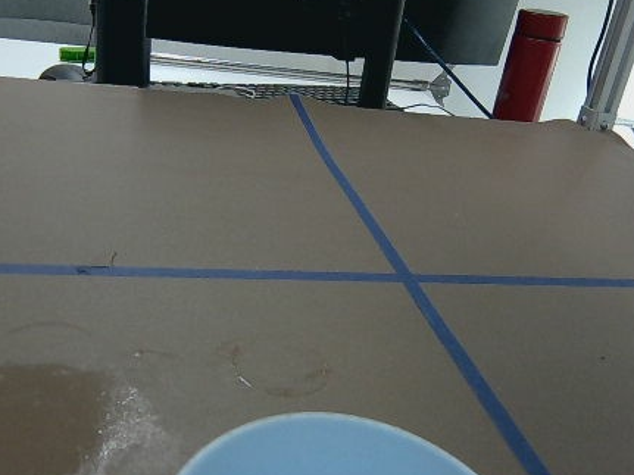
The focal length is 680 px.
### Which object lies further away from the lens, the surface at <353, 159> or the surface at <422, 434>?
It would be the surface at <353, 159>.

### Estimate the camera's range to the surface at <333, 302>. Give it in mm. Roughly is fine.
380 millimetres, roughly.

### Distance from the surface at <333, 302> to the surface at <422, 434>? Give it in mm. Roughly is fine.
approx 106 millimetres

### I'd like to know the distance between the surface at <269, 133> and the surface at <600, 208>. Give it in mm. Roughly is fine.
About 305 millimetres.

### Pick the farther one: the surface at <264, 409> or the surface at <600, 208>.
I think the surface at <600, 208>.

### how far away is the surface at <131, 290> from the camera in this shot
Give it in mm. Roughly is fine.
Approximately 360 millimetres.

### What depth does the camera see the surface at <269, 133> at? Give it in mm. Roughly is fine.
Maybe 648 millimetres.

